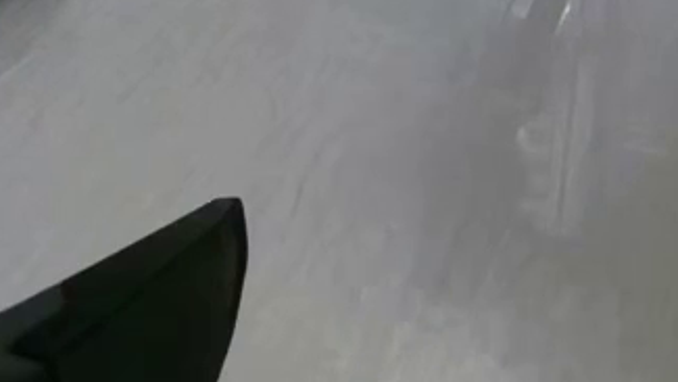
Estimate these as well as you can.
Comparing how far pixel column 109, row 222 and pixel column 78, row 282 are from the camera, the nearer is pixel column 78, row 282.
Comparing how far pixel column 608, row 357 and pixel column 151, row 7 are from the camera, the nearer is pixel column 608, row 357.
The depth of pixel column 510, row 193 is 0.353 m.
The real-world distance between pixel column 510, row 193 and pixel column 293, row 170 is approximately 0.114 m.
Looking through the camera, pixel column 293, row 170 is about 0.352 m away.
